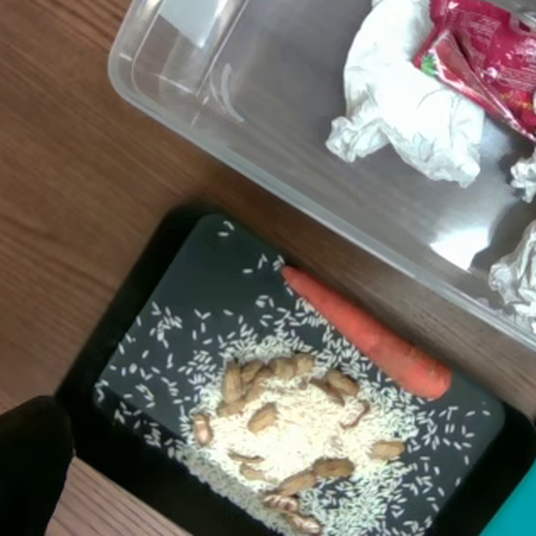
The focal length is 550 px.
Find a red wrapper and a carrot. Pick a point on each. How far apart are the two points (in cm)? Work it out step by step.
Red wrapper: pixel (491, 54), depth ≈ 30.8 cm
Carrot: pixel (411, 367), depth ≈ 34.4 cm
Offset across the image ≈ 18.9 cm
Depth offset = 34.4 - 30.8 = 3.6 cm
Total distance = √(offset across the image² + depth offset²) = √(18.9² + 3.6²) = 19.2 cm
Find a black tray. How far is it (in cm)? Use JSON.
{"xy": [205, 271], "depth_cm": 37.3}
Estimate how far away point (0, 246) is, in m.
0.384
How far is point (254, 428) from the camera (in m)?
0.373
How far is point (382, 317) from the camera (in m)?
0.371
